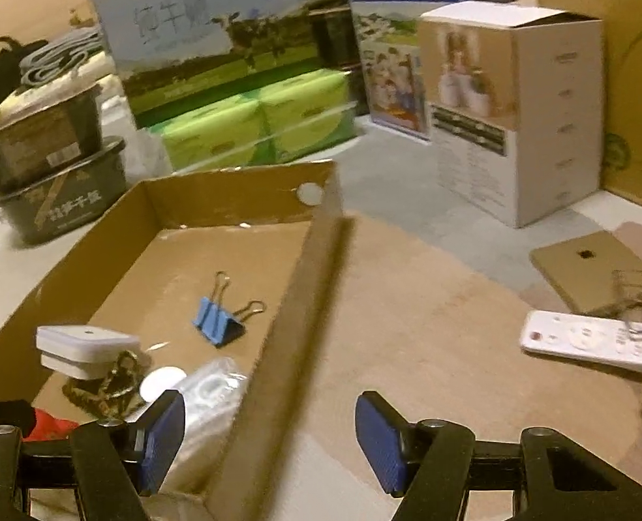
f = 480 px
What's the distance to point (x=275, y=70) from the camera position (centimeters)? 62.8 centimeters.
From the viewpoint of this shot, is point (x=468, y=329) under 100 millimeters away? No.
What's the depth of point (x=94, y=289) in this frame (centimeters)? 41.2 centimeters.
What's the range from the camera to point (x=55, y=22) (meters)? 1.292 meters.
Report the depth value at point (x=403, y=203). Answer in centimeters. 49.3 centimeters.
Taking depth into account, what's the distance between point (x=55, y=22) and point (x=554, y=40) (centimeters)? 153.6 centimeters.
